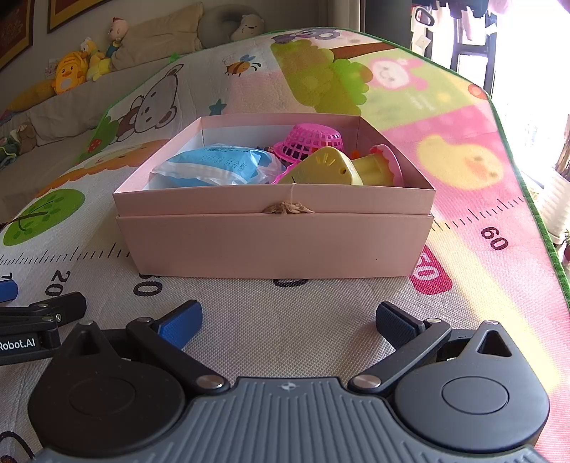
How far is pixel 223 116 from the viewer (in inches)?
11.28

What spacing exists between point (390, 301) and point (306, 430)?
13.4 centimetres

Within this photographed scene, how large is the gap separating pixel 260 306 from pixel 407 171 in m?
0.136

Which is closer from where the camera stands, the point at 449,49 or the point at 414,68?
the point at 414,68

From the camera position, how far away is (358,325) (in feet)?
0.483

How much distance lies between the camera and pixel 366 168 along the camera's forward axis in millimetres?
177

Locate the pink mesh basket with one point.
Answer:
[310, 140]

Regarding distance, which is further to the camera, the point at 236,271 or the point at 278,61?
the point at 278,61

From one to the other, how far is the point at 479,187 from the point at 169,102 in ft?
2.189

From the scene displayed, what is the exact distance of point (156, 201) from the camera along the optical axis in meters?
0.137

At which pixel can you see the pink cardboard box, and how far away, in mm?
(274, 245), 156 mm

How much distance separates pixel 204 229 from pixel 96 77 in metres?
1.433

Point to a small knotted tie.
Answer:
(288, 208)

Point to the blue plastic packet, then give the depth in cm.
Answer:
[217, 165], 18.6 cm

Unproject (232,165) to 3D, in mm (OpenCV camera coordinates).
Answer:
(-41, -56, 189)

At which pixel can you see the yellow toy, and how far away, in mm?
(322, 171), 158 mm

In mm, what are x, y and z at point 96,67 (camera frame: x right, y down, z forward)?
(-990, -896, 871)

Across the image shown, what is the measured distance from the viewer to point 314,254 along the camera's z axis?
160 millimetres

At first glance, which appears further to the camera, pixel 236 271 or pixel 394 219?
pixel 236 271

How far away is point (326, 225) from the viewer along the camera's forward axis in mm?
147

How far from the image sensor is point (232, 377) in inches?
4.77

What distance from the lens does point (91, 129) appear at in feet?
3.309
